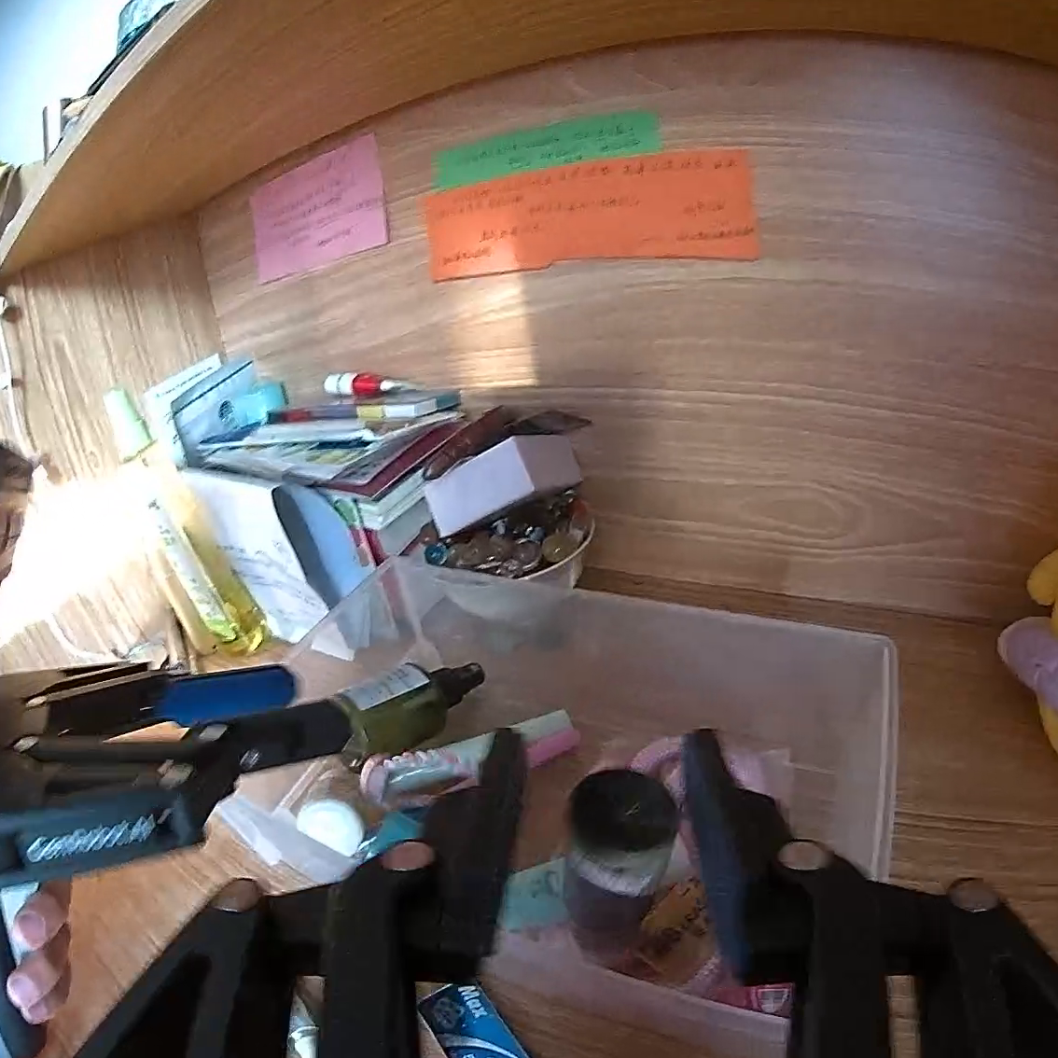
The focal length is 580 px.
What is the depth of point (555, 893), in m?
0.182
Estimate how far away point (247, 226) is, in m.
0.334
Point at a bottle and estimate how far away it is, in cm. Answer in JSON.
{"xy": [395, 713], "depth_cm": 25.3}
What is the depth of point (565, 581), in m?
0.340
